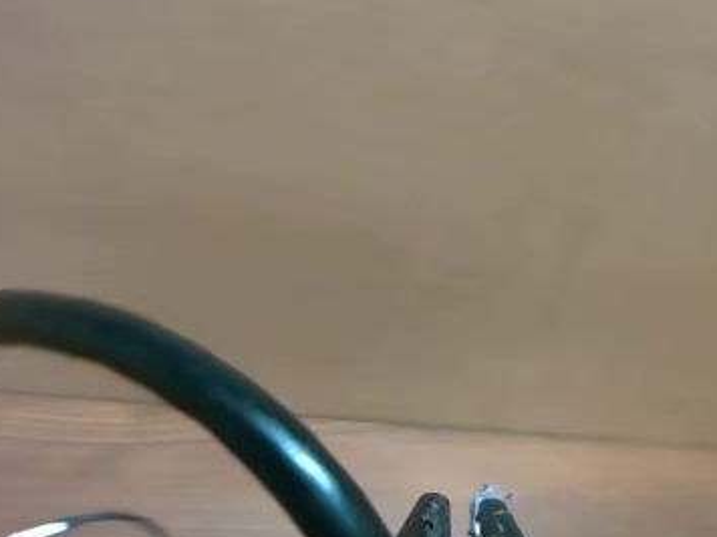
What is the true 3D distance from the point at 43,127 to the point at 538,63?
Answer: The vector from the point at 43,127 to the point at 538,63 has a length of 32.4 cm.
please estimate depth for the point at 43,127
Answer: The camera sees the point at 43,127 at a depth of 46.9 cm.
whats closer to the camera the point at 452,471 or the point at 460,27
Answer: Between the point at 452,471 and the point at 460,27, the one more in the foreground is the point at 460,27.
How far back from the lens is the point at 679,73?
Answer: Seen from the camera, the point at 679,73 lies at a depth of 40.0 cm.
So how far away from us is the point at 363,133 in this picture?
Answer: Along the camera's viewing axis, the point at 363,133 is 45.3 cm out.
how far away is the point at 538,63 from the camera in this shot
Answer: The point at 538,63 lies at roughly 40.5 cm from the camera.
